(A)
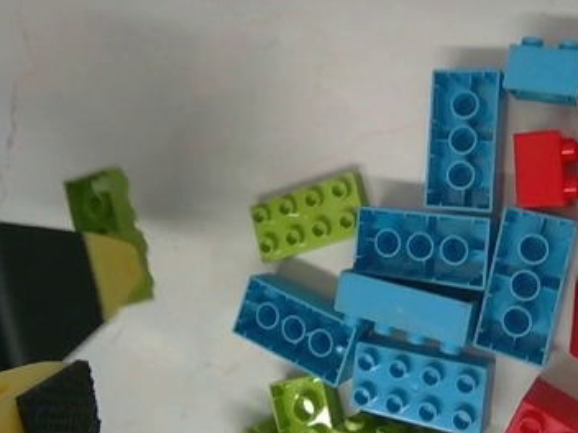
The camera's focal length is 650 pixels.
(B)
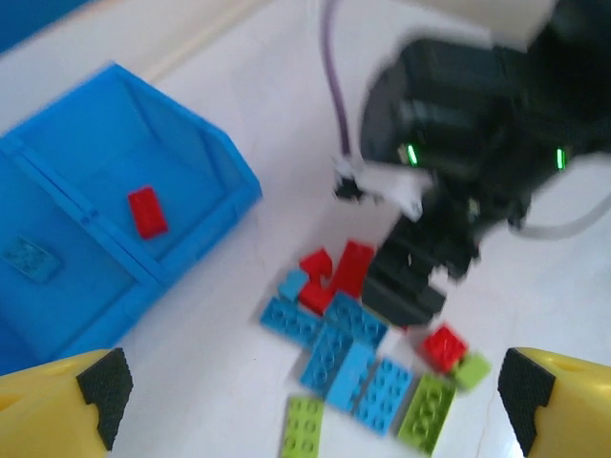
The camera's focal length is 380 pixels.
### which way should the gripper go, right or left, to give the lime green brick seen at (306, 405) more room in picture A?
right

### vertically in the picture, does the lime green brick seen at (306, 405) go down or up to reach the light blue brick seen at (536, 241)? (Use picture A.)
up

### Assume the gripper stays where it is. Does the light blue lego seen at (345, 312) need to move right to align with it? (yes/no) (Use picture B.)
no

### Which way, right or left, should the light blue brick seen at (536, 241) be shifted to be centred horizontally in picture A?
left

